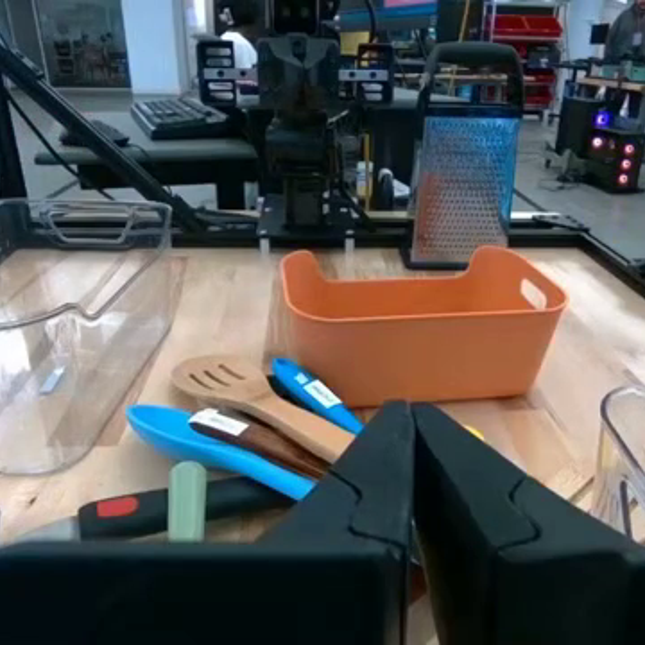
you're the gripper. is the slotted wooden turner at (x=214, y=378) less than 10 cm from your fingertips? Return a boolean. false
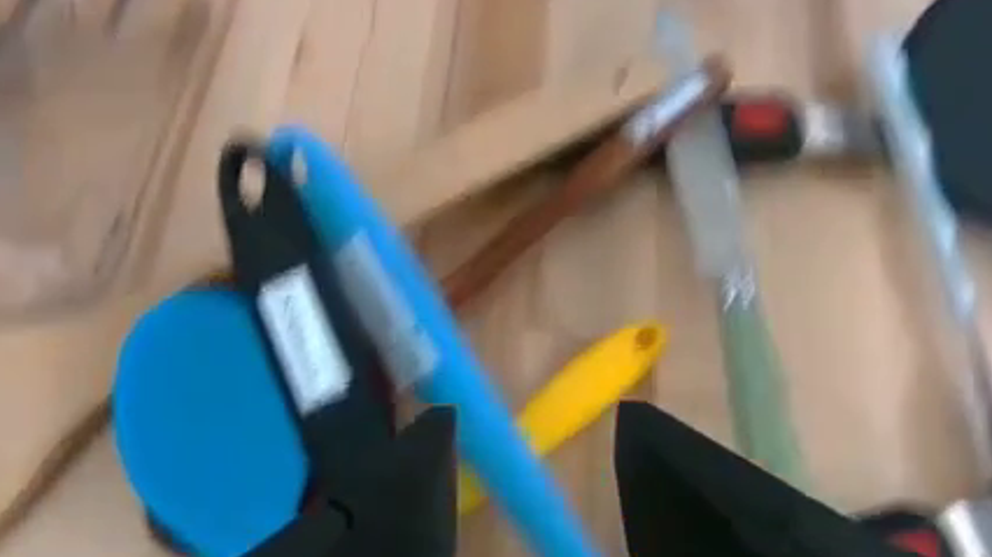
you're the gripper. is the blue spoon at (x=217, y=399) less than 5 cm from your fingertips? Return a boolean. false
